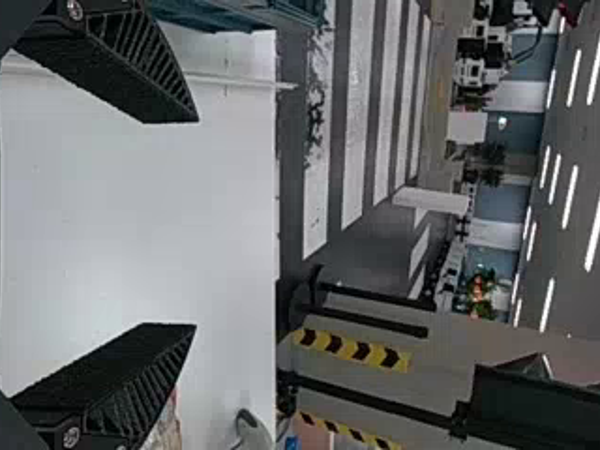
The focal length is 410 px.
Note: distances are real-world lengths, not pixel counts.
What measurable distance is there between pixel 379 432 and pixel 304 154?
1.887 meters

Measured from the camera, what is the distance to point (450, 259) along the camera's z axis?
11.151m

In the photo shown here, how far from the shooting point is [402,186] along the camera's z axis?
17.711 feet

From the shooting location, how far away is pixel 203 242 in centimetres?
59.3

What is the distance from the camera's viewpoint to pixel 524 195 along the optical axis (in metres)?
12.836

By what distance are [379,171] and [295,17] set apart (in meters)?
3.956

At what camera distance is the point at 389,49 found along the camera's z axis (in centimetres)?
391.2

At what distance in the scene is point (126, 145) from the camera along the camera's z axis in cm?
45.5

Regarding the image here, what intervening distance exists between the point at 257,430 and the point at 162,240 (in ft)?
1.298

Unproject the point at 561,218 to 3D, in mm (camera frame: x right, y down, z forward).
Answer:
(5366, -134, 7830)

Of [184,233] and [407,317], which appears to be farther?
[407,317]

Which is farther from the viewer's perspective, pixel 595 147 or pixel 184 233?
pixel 595 147

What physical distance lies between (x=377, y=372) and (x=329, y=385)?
0.846 metres

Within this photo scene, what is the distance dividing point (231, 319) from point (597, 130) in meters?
7.603

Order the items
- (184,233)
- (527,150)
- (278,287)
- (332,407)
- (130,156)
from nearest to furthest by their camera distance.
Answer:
(130,156)
(184,233)
(278,287)
(332,407)
(527,150)

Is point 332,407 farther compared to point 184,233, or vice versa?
point 332,407

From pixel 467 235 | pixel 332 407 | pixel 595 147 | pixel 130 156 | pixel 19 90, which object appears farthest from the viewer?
pixel 467 235

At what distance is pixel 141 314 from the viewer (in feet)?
1.667

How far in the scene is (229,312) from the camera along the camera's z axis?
2.230ft

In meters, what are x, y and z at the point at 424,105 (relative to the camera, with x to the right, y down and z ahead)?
(1.918, -1.833, 6.075)

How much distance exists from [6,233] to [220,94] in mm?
318

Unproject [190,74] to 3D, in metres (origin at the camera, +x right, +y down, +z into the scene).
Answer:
(-0.130, -0.182, 0.501)

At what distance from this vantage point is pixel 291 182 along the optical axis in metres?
2.467
